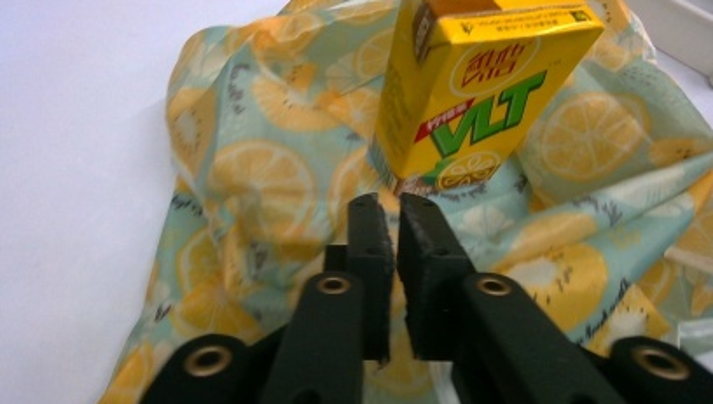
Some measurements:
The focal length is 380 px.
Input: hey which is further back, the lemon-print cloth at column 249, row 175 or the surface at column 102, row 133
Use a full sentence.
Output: Of the lemon-print cloth at column 249, row 175 and the surface at column 102, row 133, the one with the larger depth is the surface at column 102, row 133.
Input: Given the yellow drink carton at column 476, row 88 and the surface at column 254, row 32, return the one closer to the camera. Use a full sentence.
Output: In the depth comparison of the yellow drink carton at column 476, row 88 and the surface at column 254, row 32, the closer one is the yellow drink carton at column 476, row 88.
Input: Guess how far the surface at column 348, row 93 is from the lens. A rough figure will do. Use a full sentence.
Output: In this image, the depth of the surface at column 348, row 93 is roughly 25cm.
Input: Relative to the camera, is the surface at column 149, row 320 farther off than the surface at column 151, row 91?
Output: Nope
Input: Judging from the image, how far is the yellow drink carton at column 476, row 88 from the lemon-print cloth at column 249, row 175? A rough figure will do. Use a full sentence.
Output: From the yellow drink carton at column 476, row 88 to the lemon-print cloth at column 249, row 175 it is 10cm.
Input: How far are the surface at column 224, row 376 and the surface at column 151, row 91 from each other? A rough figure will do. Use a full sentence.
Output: In the real scene, the surface at column 224, row 376 and the surface at column 151, row 91 are separated by 23cm, point to point.
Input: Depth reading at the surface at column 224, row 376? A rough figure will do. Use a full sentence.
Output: From the lens, the surface at column 224, row 376 is about 5cm away.
